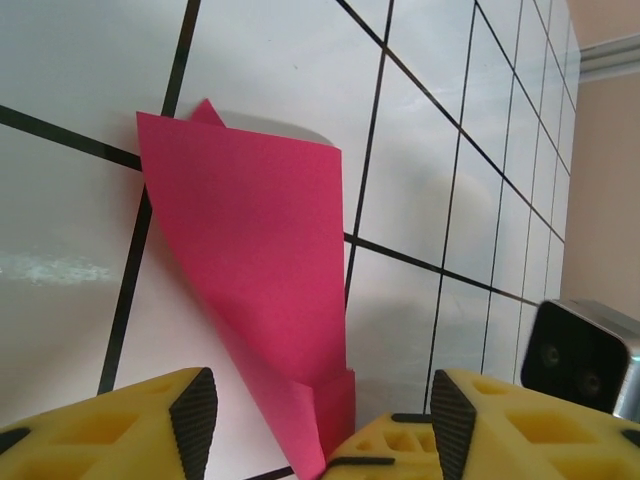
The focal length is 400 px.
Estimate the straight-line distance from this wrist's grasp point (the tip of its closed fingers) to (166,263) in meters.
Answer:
0.059

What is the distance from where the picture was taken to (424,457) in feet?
0.442

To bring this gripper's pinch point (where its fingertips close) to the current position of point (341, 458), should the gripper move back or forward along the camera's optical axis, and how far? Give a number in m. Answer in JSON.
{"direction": "forward", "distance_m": 0.035}

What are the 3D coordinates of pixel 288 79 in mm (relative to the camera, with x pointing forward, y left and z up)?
(152, 11, 63)

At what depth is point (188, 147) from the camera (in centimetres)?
11.6

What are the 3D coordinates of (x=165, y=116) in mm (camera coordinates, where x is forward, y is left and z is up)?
(116, 45, 37)

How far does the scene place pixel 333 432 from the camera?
17.5 centimetres

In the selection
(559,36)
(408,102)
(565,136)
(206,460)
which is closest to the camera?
(206,460)

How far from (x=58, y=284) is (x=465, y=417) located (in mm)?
98

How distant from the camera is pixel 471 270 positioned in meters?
0.299

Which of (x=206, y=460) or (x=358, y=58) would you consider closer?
(x=206, y=460)

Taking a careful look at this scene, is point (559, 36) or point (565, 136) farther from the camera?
point (565, 136)

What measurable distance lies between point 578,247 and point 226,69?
65.0cm

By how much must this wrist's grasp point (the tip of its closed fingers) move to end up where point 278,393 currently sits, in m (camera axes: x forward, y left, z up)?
(0.038, 0.015, -0.016)

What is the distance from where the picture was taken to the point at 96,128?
10.2 centimetres

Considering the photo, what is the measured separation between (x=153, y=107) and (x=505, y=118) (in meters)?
0.322

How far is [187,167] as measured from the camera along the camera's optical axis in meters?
0.117

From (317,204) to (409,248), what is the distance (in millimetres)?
87

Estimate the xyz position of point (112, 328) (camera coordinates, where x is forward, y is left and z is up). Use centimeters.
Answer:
(10.7, 5.6, -2.3)

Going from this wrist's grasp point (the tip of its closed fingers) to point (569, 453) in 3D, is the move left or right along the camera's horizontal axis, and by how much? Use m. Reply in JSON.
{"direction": "right", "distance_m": 0.036}

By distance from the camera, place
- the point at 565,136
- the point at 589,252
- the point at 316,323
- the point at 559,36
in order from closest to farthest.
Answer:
1. the point at 316,323
2. the point at 559,36
3. the point at 565,136
4. the point at 589,252

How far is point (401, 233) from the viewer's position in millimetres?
219

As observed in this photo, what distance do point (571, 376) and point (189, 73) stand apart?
17.0 centimetres

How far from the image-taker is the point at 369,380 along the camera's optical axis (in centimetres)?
20.2

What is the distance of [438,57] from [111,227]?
0.724 ft

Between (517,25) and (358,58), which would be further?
(517,25)

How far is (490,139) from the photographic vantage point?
0.320 m
